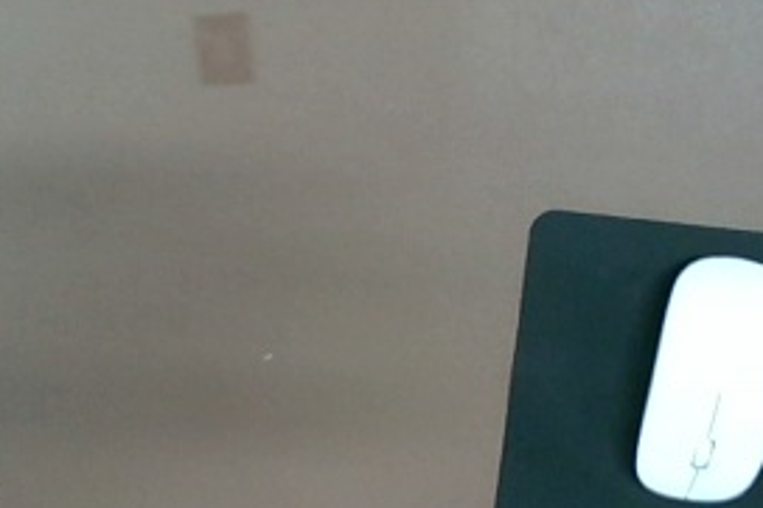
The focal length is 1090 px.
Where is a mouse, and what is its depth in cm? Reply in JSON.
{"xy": [725, 360], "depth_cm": 47.4}
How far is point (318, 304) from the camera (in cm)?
49.3
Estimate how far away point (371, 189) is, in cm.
48.0
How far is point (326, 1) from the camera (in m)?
0.462
